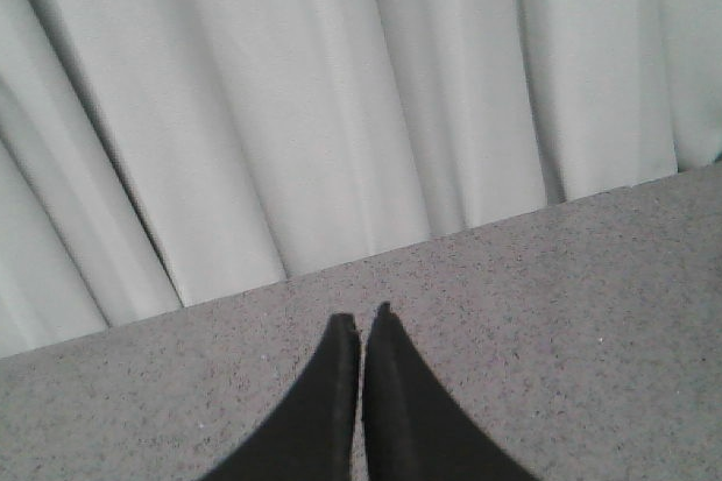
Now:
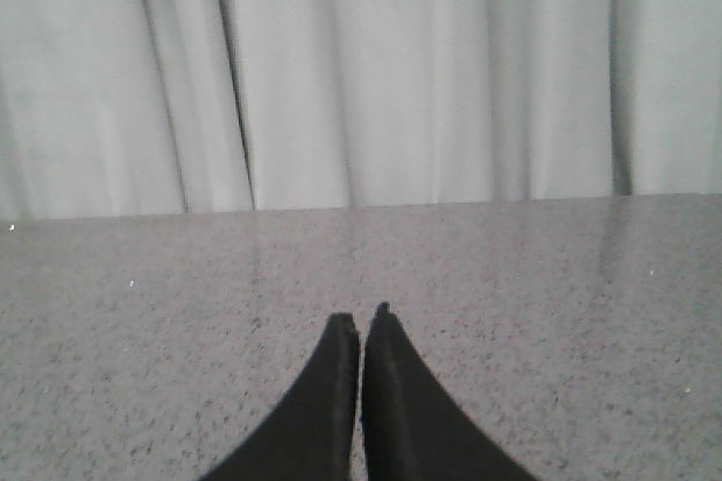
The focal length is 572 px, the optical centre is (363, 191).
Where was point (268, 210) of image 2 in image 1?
[198, 303]
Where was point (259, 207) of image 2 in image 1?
[187, 304]
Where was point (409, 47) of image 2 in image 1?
[311, 108]
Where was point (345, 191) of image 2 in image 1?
[276, 265]
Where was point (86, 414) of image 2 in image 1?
out of view
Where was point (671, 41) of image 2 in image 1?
[584, 47]
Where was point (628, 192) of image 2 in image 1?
[562, 200]
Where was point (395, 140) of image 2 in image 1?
[318, 201]
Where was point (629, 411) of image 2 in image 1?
out of view
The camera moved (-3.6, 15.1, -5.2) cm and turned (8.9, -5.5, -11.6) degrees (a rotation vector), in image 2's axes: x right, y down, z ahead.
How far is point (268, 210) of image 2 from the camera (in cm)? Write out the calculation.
Same point in image 1: (198, 303)
Lens distortion: small
Without the rotation = (198, 303) rotated by (-8.9, 5.5, 11.6) degrees = (222, 363)
Disparity in y = 363 − 210 = 153 px
Pixels from centre = 363 − 191 = 172 px
Depth = (focal length × move down − pixels from centre × move ahead) ÷ disparity = (572 × 15.1 − 172 × (-5.2)) ÷ 153 = (8637.2 − (-894.4)) ÷ 153 = 9531.6 ÷ 153 = 62.3 cm
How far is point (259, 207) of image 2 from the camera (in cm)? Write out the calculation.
Same point in image 1: (187, 304)
Lens distortion: small
Without the rotation = (187, 304) rotated by (-8.9, 5.5, 11.6) degrees = (212, 362)
Disparity in y = 362 − 207 = 155 px
Pixels from centre = 362 − 191 = 171 px
Depth = (focal length × move down − pixels from centre × move ahead) ÷ disparity = (572 × 15.1 − 171 × (-5.2)) ÷ 155 = (8637.2 − (-889.2)) ÷ 155 = 9526.4 ÷ 155 = 61.5 cm
